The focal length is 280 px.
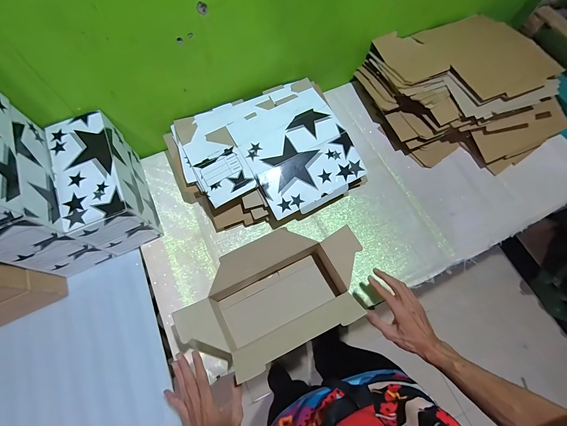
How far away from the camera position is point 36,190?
0.51m

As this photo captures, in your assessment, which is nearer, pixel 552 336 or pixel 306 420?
pixel 306 420

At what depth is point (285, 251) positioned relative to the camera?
0.73 meters

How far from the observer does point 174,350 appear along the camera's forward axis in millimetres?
632

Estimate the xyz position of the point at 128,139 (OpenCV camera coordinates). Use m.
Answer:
(-0.412, -0.195, 0.753)

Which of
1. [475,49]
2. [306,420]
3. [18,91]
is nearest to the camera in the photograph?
[306,420]

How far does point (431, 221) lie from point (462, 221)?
8.4 centimetres

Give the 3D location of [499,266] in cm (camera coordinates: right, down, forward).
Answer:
(111.8, 27.8, 146.5)

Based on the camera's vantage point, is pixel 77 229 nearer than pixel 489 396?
No

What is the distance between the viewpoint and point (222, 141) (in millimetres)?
707

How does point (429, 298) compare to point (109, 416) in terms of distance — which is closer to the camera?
point (109, 416)

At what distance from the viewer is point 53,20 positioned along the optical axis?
18.67 inches

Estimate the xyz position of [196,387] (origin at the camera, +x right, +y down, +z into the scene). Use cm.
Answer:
(-15.6, 31.1, 50.7)

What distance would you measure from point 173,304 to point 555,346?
173.9 cm

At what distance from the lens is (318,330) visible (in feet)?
1.74

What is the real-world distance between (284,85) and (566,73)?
3.716 ft

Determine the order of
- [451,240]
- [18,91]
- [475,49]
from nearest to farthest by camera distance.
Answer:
[18,91]
[451,240]
[475,49]

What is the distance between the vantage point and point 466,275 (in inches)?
58.58

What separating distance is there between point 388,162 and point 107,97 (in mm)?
730

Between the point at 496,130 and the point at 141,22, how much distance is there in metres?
0.88

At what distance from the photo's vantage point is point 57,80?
557 millimetres

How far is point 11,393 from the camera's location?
62.2 centimetres

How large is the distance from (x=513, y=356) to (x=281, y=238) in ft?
4.68
